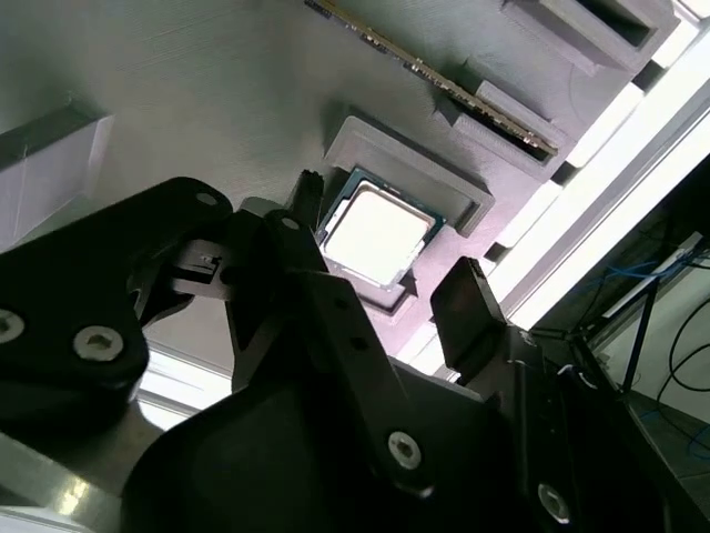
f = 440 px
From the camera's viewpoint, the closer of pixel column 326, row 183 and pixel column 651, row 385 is pixel column 326, row 183.
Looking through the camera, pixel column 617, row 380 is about 1.22 m away.
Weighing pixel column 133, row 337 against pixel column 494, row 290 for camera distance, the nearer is pixel column 133, row 337.
